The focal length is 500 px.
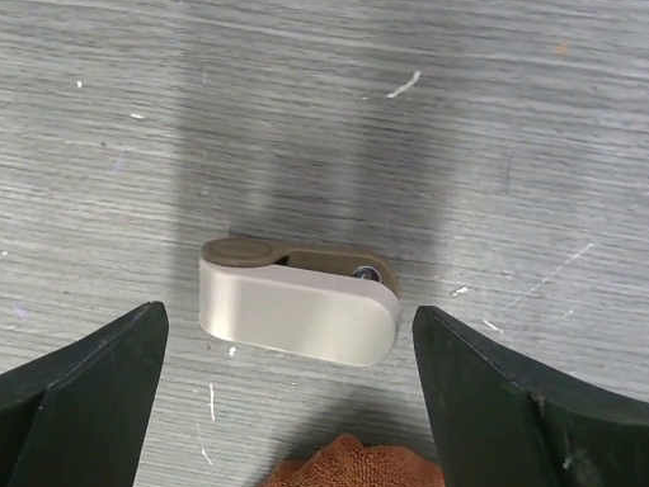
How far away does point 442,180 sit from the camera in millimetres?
167

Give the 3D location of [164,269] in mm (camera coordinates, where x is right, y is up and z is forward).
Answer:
(-58, -9, 178)

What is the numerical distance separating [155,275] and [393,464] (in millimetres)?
106

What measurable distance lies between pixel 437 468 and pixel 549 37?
0.488 ft

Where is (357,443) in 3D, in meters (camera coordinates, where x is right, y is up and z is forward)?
(0.011, -0.070, 0.174)

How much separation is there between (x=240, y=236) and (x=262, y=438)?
0.08 metres

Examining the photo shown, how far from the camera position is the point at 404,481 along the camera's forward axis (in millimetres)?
166

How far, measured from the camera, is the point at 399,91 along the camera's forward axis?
160 millimetres

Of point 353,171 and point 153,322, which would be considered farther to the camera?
point 353,171

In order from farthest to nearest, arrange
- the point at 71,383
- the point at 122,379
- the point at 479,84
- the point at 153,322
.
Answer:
the point at 479,84, the point at 153,322, the point at 122,379, the point at 71,383

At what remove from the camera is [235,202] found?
0.17 m

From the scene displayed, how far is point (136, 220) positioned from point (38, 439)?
0.11 meters

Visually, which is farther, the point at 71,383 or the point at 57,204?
the point at 57,204

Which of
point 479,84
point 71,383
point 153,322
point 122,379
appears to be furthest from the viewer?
point 479,84

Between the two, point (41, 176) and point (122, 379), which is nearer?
point (122, 379)

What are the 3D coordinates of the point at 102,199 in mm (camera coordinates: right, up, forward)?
(-79, 16, 172)

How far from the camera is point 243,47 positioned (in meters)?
0.16

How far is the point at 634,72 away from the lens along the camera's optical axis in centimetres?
15.7

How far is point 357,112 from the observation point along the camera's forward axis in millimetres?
162

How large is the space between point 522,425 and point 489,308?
0.10 metres

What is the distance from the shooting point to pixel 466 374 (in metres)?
0.10

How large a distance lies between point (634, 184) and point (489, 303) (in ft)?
0.20

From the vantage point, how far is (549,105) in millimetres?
160
